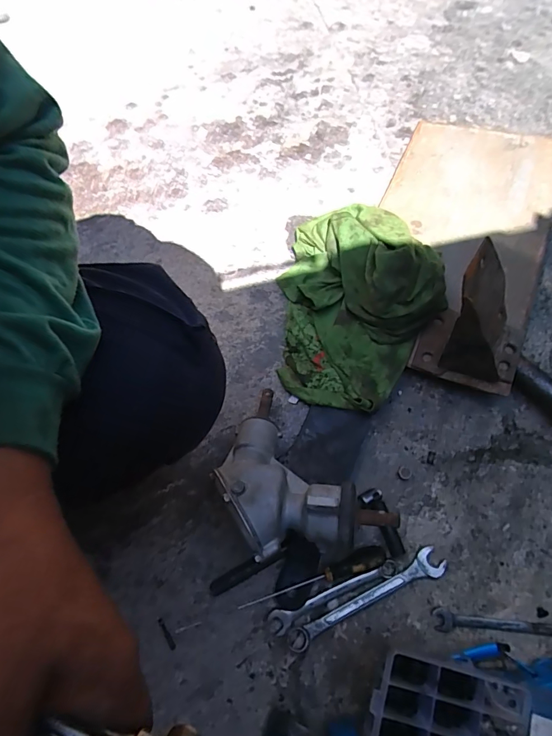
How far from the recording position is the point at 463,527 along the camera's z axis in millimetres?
517

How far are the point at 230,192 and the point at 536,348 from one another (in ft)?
1.86

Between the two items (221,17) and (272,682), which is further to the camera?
(221,17)

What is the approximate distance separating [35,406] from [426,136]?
0.87m

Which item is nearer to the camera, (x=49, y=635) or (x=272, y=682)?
(x=49, y=635)

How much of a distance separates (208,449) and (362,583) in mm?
257

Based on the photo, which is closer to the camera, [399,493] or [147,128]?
[399,493]

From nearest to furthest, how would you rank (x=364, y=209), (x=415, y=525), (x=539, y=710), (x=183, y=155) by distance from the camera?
1. (x=539, y=710)
2. (x=415, y=525)
3. (x=364, y=209)
4. (x=183, y=155)

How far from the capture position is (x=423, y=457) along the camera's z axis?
0.55m

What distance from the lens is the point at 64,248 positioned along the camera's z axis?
0.788 feet

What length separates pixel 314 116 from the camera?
826mm

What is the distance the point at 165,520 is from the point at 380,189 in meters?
0.65

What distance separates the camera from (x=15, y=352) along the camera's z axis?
0.623 feet

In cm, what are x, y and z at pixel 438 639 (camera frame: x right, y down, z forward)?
(18.2, 30.4, 44.9)

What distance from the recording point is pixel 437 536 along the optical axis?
51.6 centimetres

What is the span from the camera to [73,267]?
0.811 ft

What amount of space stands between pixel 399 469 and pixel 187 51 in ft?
3.20

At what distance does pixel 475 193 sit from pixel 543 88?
414mm

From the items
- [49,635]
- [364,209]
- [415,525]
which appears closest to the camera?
[49,635]

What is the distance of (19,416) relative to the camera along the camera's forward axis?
0.588 feet

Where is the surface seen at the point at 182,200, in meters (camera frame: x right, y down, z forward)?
(-0.163, -0.291, 0.732)

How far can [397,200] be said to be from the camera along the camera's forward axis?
0.71 metres

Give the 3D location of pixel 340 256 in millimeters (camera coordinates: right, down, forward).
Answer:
(98, -168, 625)
